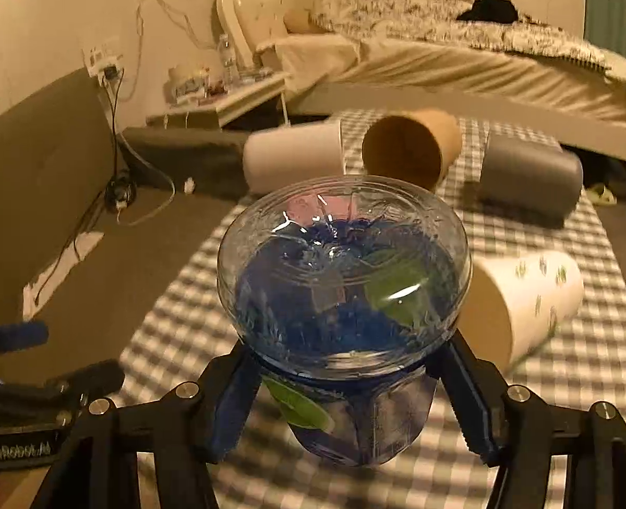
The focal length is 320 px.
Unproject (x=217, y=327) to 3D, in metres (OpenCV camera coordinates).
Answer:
(-0.071, 0.053, 0.225)

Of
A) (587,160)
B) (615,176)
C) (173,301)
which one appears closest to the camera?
(173,301)

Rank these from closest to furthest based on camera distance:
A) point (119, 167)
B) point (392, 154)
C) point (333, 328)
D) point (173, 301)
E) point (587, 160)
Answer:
point (333, 328), point (173, 301), point (392, 154), point (119, 167), point (587, 160)

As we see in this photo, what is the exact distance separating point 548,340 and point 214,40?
161.8 centimetres

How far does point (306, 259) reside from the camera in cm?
9.6

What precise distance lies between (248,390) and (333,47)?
1.401 metres

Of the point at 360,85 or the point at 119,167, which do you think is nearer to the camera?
the point at 119,167

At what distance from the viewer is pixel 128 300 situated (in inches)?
21.97

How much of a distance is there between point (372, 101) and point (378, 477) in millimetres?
1316

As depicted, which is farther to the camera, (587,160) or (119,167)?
(587,160)

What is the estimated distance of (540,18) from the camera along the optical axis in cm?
150.3

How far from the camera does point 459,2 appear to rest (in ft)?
4.224

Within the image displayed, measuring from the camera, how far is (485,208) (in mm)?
284

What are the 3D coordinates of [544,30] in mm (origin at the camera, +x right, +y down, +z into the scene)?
(1188, -1206, 1053)

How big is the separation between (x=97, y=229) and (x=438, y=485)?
96.4 cm

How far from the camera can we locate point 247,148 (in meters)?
0.312

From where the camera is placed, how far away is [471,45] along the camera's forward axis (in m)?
0.937

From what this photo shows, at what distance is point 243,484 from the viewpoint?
14.1cm

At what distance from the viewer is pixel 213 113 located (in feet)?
3.002

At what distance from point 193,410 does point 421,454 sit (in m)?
0.127

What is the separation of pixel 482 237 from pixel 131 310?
586mm

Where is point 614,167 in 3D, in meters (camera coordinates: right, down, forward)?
(1.564, -0.455, 1.082)

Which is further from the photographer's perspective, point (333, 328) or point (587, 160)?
point (587, 160)
